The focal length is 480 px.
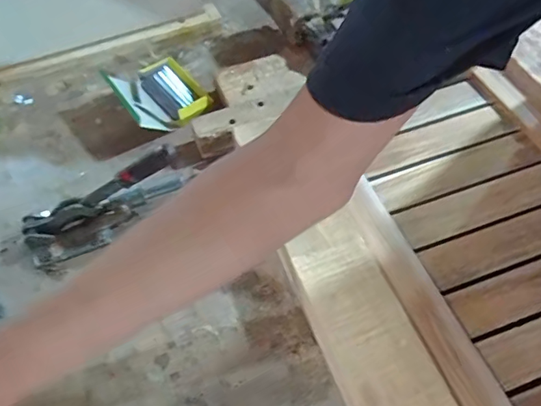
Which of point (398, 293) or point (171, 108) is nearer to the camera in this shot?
point (398, 293)

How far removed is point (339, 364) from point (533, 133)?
1.256ft

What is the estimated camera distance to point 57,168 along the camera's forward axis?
2.046 feet

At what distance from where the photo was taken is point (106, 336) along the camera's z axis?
1.079 ft

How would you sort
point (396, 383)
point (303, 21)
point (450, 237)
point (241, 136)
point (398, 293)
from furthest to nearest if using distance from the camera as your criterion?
point (303, 21) → point (241, 136) → point (450, 237) → point (398, 293) → point (396, 383)

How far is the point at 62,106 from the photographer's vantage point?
69.7cm

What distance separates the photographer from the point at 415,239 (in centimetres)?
52.1

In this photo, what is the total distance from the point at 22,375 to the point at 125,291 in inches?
3.34

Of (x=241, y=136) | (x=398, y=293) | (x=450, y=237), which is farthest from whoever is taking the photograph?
(x=241, y=136)

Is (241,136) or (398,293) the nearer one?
(398,293)

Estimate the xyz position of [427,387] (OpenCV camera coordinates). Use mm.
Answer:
(134, 157, 419)

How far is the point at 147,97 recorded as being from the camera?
66.7 centimetres

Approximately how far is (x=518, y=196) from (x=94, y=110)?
21.97 inches

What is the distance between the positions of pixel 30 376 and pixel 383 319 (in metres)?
0.297

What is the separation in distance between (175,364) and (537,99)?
529mm

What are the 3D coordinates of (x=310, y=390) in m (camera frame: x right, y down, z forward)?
(0.038, 0.180, 0.464)

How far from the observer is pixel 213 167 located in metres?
0.336

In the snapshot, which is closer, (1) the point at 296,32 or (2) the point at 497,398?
(2) the point at 497,398

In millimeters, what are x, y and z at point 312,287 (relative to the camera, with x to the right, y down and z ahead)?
(40, 82, 470)

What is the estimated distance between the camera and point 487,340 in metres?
0.460

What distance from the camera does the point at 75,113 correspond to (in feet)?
2.264

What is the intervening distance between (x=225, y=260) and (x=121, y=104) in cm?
43.1

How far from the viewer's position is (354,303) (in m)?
0.455
